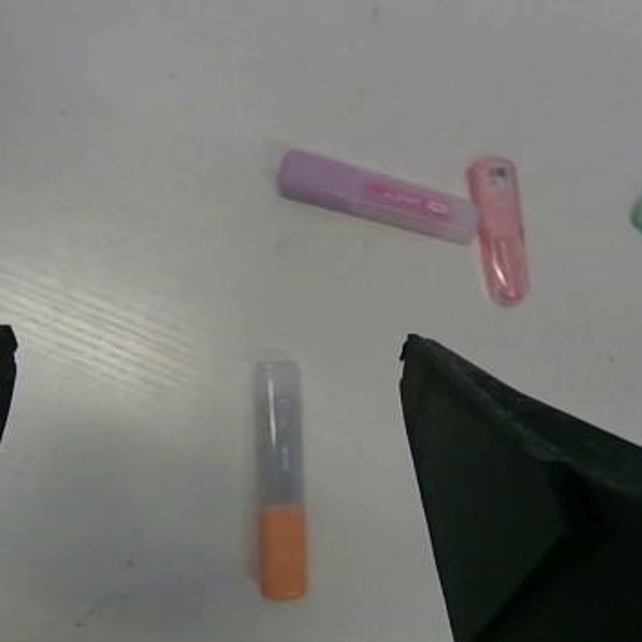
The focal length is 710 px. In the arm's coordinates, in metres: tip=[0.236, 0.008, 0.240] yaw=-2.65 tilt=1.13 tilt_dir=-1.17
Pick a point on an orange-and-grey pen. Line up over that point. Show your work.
Orange-and-grey pen: pixel (280, 476)
Going straight down, the gripper lands at: (143, 401)
Gap right in the image ≈ 0.071 m
Gap up in the image ≈ -0.037 m
Image right, in the arm's axes = (cos(yaw), sin(yaw)) = (cos(-2.65), sin(-2.65)) = (-0.882, -0.472)
Image up, in the arm's axes = (-sin(yaw), cos(yaw)) = (0.472, -0.882)
Move = gap right × image right + gap up × image up = 0.071 × (-0.882, -0.472) + (-0.037) × (0.472, -0.882) = (-0.080, -0.001) m
New position = tip + move = (0.236, 0.008) + (-0.080, -0.001) = (0.156, 0.007) m
Length of the move = √((-0.080)² + (-0.001)²) = 0.080 m
Lined up before the move (within 0.02 m)? 0.080 ≥ 0.02, so no
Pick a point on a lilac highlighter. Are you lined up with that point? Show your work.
Lilac highlighter: pixel (374, 196)
Going straight down, the gripper lands at: (143, 401)
Gap right in the image ≈ 0.121 m
Gap up in the image ≈ 0.111 m
Image right, in the arm's axes = (cos(yaw), sin(yaw)) = (cos(-2.65), sin(-2.65)) = (-0.882, -0.472)
Image up, in the arm's axes = (-sin(yaw), cos(yaw)) = (0.472, -0.882)
Move = gap right × image right + gap up × image up = 0.121 × (-0.882, -0.472) + 0.111 × (0.472, -0.882) = (-0.054, -0.155) m
New position = tip + move = (0.236, 0.008) + (-0.054, -0.155) = (0.182, -0.147) m
Length of the move = √((-0.054)² + (-0.155)²) = 0.164 m
Lined up (within 0.02 m)? 0.164 ≥ 0.02, so no
